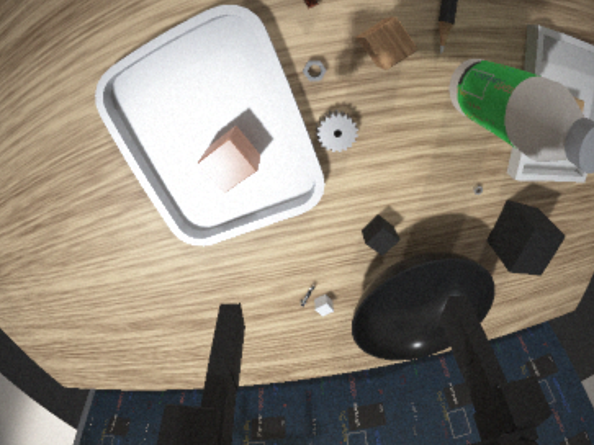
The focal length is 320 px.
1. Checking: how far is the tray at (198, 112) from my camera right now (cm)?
25.1 centimeters
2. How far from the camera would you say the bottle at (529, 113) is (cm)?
14.9 centimeters
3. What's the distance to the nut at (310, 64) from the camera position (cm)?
22.9 centimeters
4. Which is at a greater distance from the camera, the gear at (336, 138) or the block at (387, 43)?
the gear
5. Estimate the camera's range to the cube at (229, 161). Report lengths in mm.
240 millimeters
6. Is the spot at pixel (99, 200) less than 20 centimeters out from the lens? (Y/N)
N
